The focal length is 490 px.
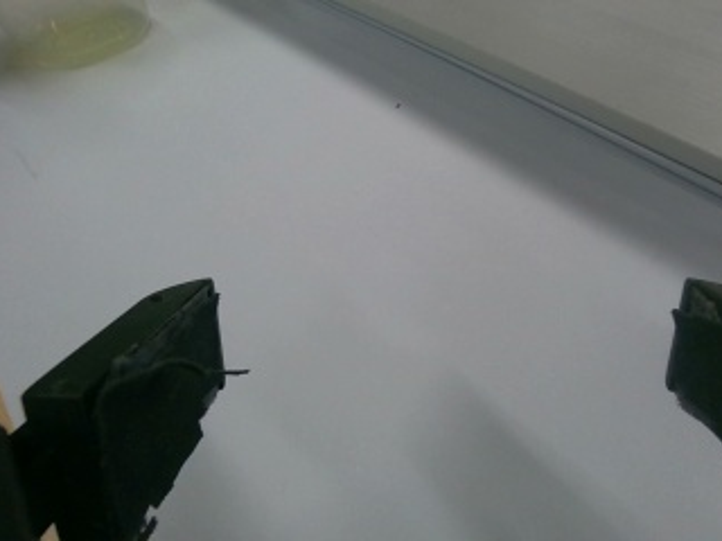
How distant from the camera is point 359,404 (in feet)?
0.507

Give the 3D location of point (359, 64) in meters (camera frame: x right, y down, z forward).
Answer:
(0.000, -0.112, 0.267)

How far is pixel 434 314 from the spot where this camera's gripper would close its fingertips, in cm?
6.0

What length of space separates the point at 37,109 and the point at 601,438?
0.314m

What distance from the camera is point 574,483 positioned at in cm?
13.1

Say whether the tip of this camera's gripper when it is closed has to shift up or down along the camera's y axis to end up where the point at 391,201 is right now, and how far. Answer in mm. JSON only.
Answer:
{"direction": "up", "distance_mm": 35}

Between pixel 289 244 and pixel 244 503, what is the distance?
95mm

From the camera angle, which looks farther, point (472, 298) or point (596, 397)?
point (472, 298)

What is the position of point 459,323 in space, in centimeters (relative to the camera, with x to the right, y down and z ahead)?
(3.4, 1.8, 16.6)

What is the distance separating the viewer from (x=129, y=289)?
19.5 cm

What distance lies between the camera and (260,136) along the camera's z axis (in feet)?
0.791

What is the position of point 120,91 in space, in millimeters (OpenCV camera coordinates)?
(-131, -99, 280)

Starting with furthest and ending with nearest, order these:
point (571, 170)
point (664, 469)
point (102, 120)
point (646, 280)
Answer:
point (102, 120)
point (571, 170)
point (646, 280)
point (664, 469)

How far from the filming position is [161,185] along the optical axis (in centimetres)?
22.9

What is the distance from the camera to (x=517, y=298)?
0.168 m

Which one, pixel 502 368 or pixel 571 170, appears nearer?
pixel 502 368

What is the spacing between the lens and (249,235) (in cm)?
20.4

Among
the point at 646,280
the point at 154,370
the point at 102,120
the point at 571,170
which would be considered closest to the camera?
the point at 154,370

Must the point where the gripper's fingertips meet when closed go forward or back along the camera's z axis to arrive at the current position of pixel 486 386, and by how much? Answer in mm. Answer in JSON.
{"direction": "forward", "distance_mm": 40}

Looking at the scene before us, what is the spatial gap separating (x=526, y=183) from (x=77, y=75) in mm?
263

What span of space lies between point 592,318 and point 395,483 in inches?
3.29

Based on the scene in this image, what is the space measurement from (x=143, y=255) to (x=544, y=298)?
15.7 cm

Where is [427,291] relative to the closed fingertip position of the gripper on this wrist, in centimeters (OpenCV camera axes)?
(0.6, 0.1, 6.4)

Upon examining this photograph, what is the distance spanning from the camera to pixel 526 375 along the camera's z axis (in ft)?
0.498

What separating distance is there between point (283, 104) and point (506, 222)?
0.133 meters

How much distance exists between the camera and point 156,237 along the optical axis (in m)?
0.209

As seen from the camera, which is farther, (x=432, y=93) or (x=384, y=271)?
(x=432, y=93)
